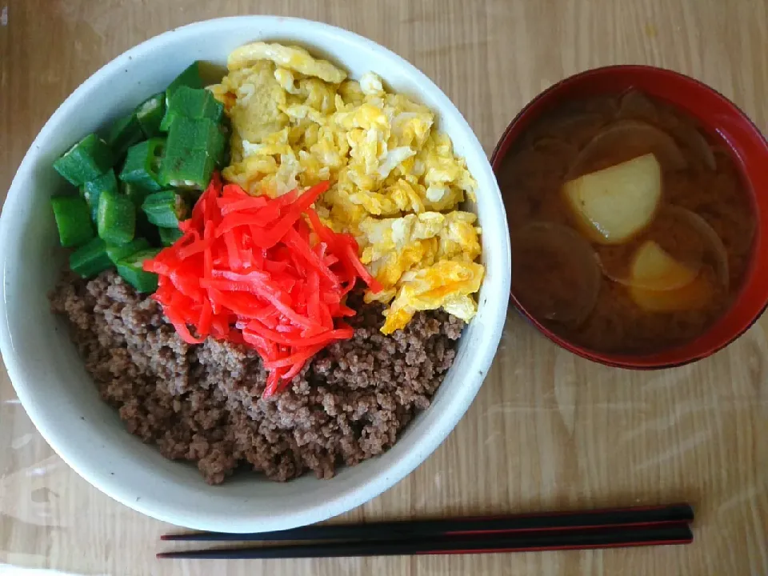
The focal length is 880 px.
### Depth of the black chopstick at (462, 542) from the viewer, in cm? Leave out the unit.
36.7

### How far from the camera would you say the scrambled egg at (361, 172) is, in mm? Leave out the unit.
330

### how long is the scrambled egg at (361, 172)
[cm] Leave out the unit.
12.8

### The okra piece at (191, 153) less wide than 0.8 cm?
no

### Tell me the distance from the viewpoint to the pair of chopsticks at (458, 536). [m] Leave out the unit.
0.367

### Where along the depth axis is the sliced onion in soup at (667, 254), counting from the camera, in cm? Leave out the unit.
35.6

